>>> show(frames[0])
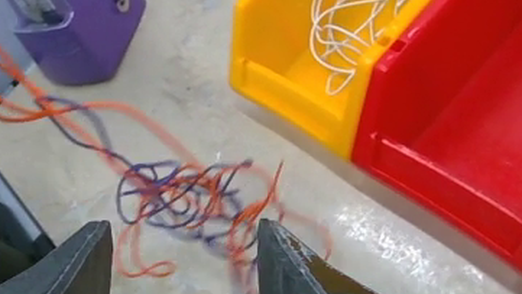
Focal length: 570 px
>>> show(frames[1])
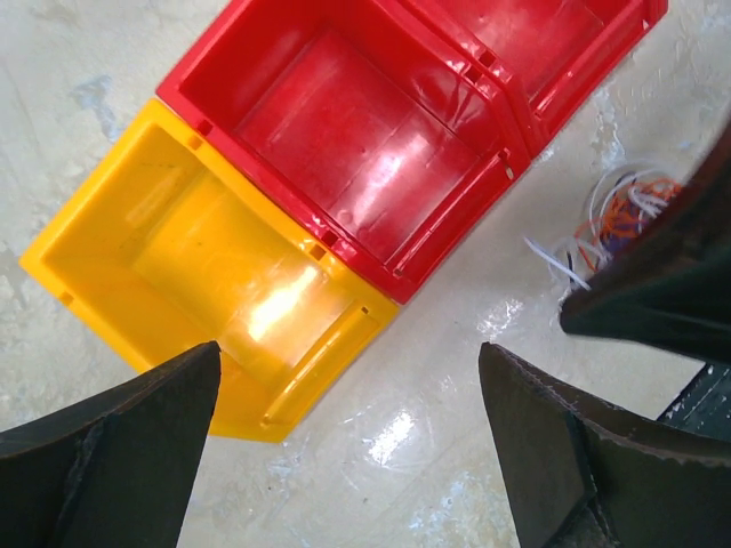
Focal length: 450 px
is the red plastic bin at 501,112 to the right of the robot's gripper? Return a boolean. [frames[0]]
true
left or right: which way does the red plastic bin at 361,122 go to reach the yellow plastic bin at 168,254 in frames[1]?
left
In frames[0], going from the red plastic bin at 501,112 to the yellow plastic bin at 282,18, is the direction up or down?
up
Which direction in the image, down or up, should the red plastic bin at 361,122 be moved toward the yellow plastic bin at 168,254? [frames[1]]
down
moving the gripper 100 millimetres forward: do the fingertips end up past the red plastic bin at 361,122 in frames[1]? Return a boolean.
false
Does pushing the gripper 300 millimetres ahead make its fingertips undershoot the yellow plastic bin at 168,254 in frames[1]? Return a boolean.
false
